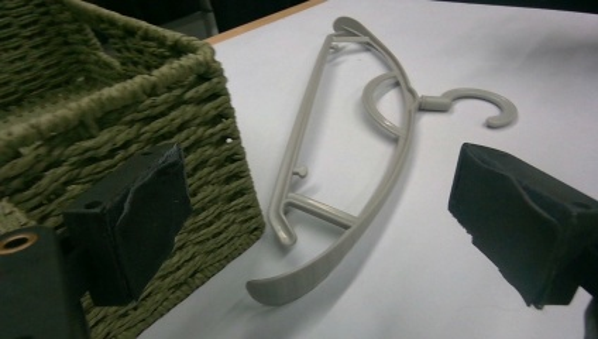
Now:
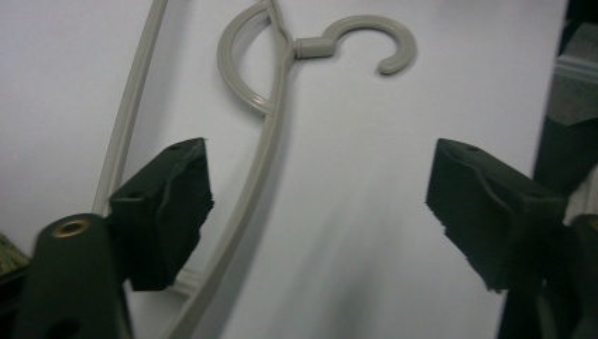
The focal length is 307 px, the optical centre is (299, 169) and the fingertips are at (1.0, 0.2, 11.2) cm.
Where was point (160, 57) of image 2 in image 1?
[316, 96]
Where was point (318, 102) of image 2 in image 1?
[437, 137]
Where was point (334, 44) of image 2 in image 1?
[450, 103]
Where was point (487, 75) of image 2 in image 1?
[581, 138]
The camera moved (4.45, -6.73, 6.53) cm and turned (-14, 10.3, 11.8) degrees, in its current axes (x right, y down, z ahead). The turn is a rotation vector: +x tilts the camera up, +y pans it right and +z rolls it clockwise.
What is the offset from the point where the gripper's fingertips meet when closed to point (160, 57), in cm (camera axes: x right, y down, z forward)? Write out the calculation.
Match in image 1: (316, 96)
Lens distortion: small
With the camera's turn undone = (316, 96) rotated by (14, -10.3, -11.8) degrees = (234, 13)
Disparity in x = 234 - 160 = 74 px
Pixels from centre = 234 - 299 = -65 px
Depth = (focal length * move right - pixels from centre * move ahead) / disparity = (307 * 4.45 - (-65) * 6.53) / 74 = (1366.15 - (-424.45)) / 74 = 1790.6 / 74 = 24.2 cm
Right of the camera ≈ -11.1 cm
Down from the camera ≈ -8.9 cm
Offset = (right, down, depth) - fingertips = (-11.1, -8.9, 24.2) - (1.0, 0.2, 11.2) = (-12.1, -9.1, 13.0) cm
Between the fingers? no
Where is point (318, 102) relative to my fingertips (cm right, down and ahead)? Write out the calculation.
Match in image 1: (437, 137)
Lens distortion: small
With the camera's turn undone = (437, 137) rotated by (14, -10.3, -11.8) degrees = (365, 40)
Disparity in y = 40 - 102 = -62 px
Pixels from centre = 40 - 169 = -129 px
Depth = (focal length * move down - pixels from centre * move ahead) / disparity = (307 * (-6.73) - (-129) * 6.53) / (-62) = (-2066.11 - (-842.37)) / (-62) = -1223.74 / (-62) = 19.7 cm
Right of the camera = (x - centre x) * depth / focal length = (318 - 299) * 19.7 / 307 = 1.2 cm
Down from the camera = (y - centre y) * depth / focal length = (102 - 169) * 19.7 / 307 = -4.3 cm
Offset = (right, down, depth) - fingertips = (1.2, -4.3, 19.7) - (1.0, 0.2, 11.2) = (0.2, -4.5, 8.5) cm
Between the fingers? no
